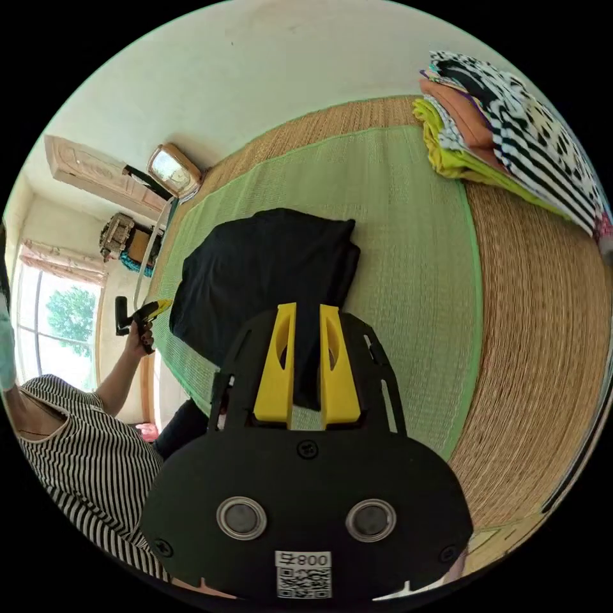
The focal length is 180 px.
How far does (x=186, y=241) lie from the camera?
611mm

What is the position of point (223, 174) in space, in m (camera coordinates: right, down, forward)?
(-0.349, -0.576, 0.581)

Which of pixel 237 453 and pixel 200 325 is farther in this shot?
pixel 200 325

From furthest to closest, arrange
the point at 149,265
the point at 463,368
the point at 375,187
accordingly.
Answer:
1. the point at 149,265
2. the point at 375,187
3. the point at 463,368

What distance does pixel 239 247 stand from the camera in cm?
37.4

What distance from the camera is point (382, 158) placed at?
23.9 centimetres

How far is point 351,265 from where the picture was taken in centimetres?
23.3

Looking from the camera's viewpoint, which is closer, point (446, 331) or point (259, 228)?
point (446, 331)

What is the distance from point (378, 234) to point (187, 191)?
1136 mm

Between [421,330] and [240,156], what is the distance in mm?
852

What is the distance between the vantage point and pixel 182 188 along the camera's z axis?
0.776 meters

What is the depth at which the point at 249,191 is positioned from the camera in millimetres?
426

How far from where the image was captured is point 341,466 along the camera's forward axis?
0.040 meters

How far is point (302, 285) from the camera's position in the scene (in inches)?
10.61

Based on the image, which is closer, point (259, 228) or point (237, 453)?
point (237, 453)

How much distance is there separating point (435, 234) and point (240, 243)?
1.225 feet

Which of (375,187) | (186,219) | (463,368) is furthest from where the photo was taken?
(186,219)

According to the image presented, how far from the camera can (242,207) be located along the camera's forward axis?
424 mm

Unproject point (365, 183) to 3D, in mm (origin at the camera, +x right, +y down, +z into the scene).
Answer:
(102, -217, 250)

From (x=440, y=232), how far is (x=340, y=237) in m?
0.143

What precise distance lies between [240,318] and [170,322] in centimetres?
39.1

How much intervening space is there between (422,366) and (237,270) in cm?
36.7

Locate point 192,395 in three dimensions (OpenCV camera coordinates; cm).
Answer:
(-30.0, 22.4, 39.0)
